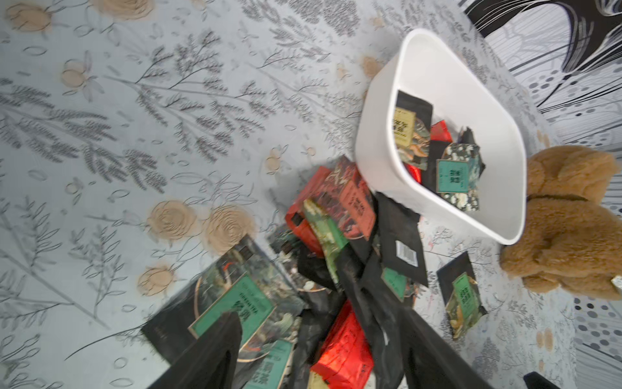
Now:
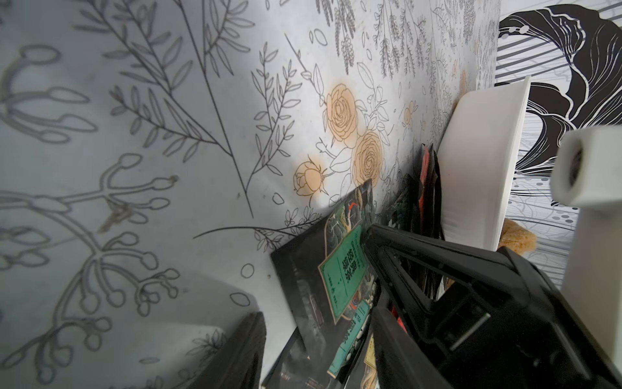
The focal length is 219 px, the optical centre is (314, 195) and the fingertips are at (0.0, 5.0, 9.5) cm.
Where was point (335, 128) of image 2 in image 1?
[168, 234]
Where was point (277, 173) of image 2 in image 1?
[119, 293]
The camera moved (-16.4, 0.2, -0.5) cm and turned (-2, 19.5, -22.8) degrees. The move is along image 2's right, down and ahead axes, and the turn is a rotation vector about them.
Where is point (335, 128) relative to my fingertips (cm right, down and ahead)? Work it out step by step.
Same point in image 1: (168, 234)
Lens distortion: small
Corrected for the turn = (168, 234) rotated by (2, -19.5, 22.8) degrees = (19, 138)
Disparity in x = 19 - 335 = -316 px
Pixels from centre = 19 - 314 = -295 px
Depth = (focal length * move right - pixels from centre * move ahead) / disparity = (219 * (-16.4) - (-295) * (-0.5)) / (-316) = (-3591.6 - 147.5) / (-316) = -3739.1 / (-316) = 11.8 cm
Right of the camera ≈ 1.1 cm
Down from the camera ≈ -3.4 cm
Offset = (right, down, depth) - fingertips = (1.1, -3.4, 11.8) - (0.0, 5.0, 9.5) = (1.1, -8.4, 2.3) cm
If I closed now, would that point be between the fingertips? no
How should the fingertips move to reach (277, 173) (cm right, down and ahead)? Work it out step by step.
Same point in image 1: (119, 293)
Lens distortion: small
Corrected for the turn = (119, 293) rotated by (2, -19.5, 22.8) degrees = (-123, 188)
Disparity in x = -123 - 277 = -400 px
Pixels from centre = -123 - 314 = -437 px
Depth = (focal length * move right - pixels from centre * move ahead) / disparity = (219 * (-16.4) - (-437) * (-0.5)) / (-400) = (-3591.6 - 218.5) / (-400) = -3810.1 / (-400) = 9.5 cm
Right of the camera = (x - centre x) * depth / focal length = (277 - 314) * 9.5 / 219 = -1.6 cm
Down from the camera = (y - centre y) * depth / focal length = (173 - 195) * 9.5 / 219 = -1.0 cm
Offset = (right, down, depth) - fingertips = (-1.6, -1.0, 9.5) - (0.0, 5.0, 9.5) = (-1.6, -6.0, 0.0) cm
If I closed now, would that point be between the fingertips? no
